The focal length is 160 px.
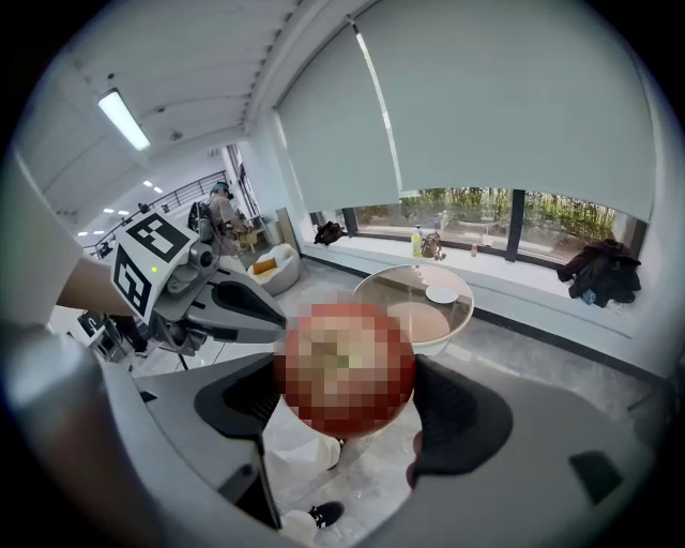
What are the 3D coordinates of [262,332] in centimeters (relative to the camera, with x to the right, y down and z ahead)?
(-9.2, 6.5, 16.5)

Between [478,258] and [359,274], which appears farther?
[359,274]

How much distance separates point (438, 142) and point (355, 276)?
65.57 inches

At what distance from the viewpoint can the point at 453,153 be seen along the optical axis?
83.6cm

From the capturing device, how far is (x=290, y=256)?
236.2 cm

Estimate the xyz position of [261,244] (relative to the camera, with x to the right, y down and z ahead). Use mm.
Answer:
(-2383, -852, 4305)

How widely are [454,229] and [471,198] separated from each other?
315 mm

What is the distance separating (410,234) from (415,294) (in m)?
0.961

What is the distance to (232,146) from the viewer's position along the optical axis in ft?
18.275

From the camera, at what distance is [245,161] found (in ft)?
10.662

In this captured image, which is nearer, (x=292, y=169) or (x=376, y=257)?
(x=376, y=257)

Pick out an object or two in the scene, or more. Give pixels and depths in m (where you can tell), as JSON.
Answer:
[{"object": "plate", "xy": [441, 294], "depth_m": 0.737}, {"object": "apple", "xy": [345, 369]}]

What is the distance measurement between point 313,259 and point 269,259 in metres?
0.797

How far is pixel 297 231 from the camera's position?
2931 millimetres

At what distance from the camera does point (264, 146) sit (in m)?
2.206

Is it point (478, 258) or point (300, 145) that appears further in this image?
point (300, 145)

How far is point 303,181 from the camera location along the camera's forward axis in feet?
7.536

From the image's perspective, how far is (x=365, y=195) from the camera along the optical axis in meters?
1.596
